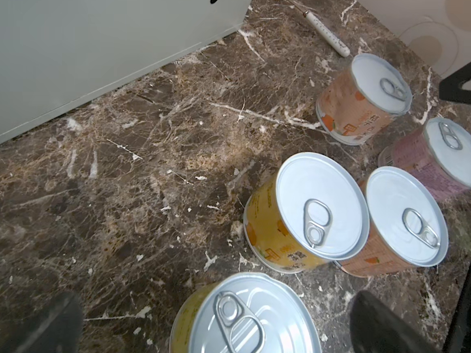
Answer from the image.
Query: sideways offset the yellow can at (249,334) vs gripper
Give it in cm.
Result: right: 2.0
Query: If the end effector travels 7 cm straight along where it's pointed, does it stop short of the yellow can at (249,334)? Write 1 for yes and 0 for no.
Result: 0
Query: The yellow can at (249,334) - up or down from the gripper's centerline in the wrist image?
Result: down
